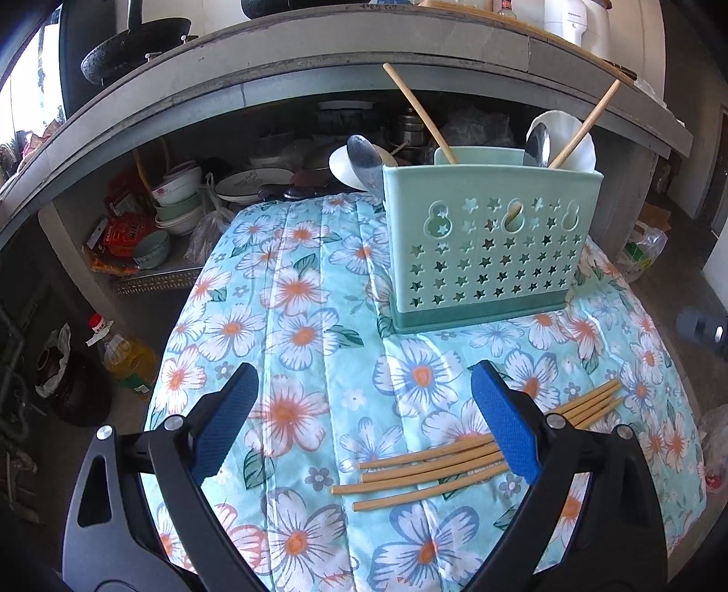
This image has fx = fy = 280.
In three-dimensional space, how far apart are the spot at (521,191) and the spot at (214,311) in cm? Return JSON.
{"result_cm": 28.6}

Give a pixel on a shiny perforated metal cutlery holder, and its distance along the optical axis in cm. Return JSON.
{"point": null, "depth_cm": null}

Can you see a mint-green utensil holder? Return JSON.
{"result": true}

